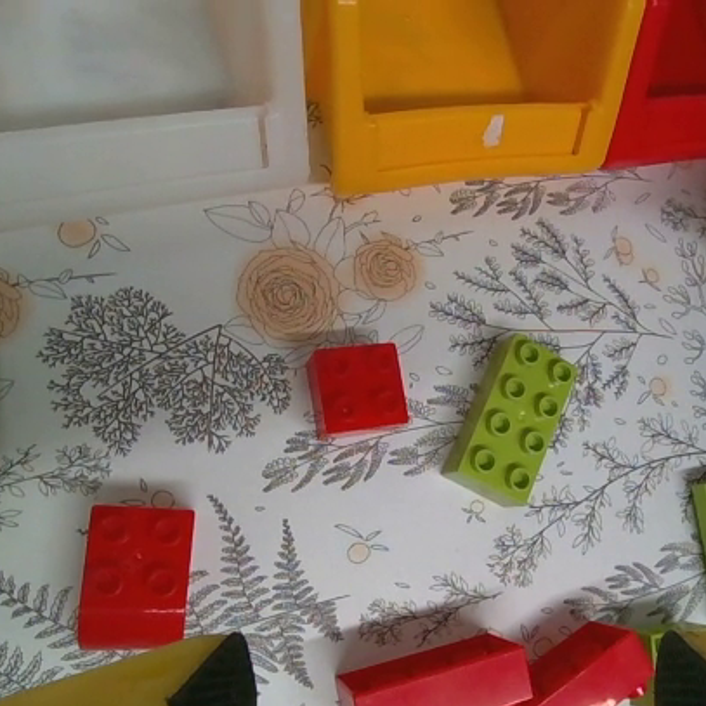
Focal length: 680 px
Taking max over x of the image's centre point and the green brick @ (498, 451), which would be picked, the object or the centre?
The object
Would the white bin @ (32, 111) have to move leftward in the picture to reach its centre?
No
